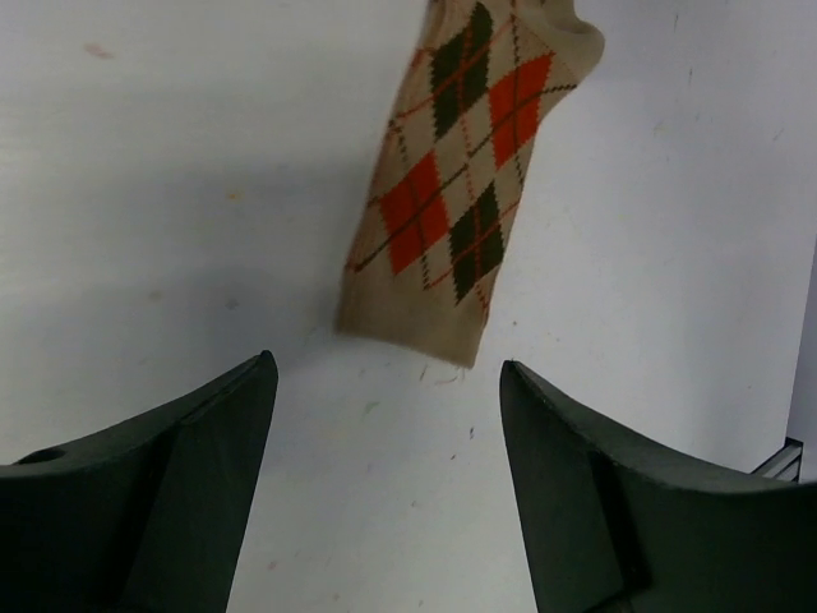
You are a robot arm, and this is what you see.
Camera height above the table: 0.184 meters
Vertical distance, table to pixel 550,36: 0.016 meters
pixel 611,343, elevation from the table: 0.000 meters
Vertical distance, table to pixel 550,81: 0.015 meters
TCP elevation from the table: 0.063 meters
